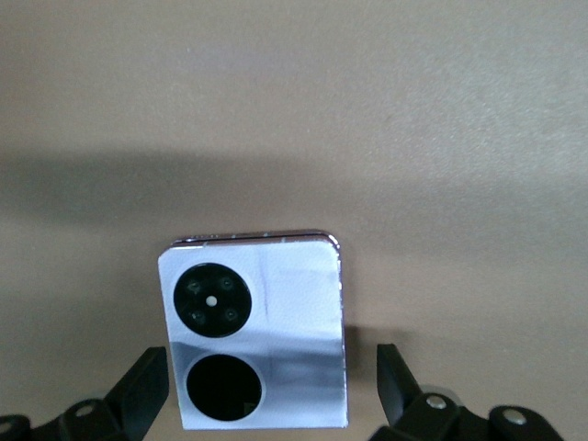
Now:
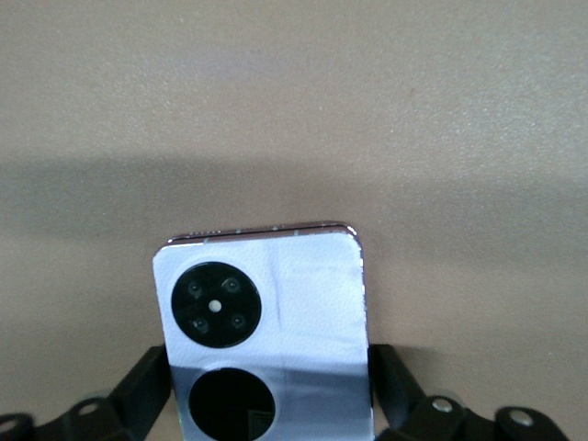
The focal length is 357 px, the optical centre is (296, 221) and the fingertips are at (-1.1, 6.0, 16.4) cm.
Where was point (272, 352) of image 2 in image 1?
[260, 342]
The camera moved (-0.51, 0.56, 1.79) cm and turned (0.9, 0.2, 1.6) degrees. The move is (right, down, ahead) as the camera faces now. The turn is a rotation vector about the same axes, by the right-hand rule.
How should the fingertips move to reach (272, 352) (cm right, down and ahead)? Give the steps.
Match in image 1: (260, 342)
Lens distortion: small
Corrected for the turn = (260, 342) rotated by (-0.9, -0.2, -1.6) degrees = (262, 349)
Disparity in x = 262 - 272 = -10 px
Pixels from centre = 262 - 296 = -34 px
Depth = (focal length * move right - pixels from centre * move ahead) / disparity = (357 * (-0.51) - (-34) * 1.79) / (-10) = (-182.07 - (-60.86)) / (-10) = -121.21 / (-10) = 12.1 cm
Right of the camera = (x - centre x) * depth / focal length = (272 - 296) * 12.1 / 357 = -0.8 cm
Down from the camera = (y - centre y) * depth / focal length = (352 - 221) * 12.1 / 357 = 4.4 cm
From the fingertips = (right, down, depth) - fingertips = (-0.8, 4.4, 12.1) - (-1.1, 6.0, 16.4) = (0.3, -1.6, -4.3) cm
Between the fingers? no
